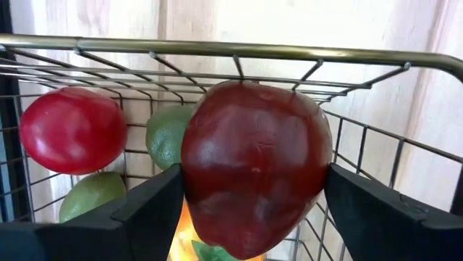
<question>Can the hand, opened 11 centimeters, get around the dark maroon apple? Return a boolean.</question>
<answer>True</answer>
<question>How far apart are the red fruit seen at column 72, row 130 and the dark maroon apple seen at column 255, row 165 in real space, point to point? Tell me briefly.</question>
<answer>14.3 centimeters or so.</answer>
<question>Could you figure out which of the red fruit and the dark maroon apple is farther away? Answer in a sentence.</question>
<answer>The red fruit is the farther one.</answer>
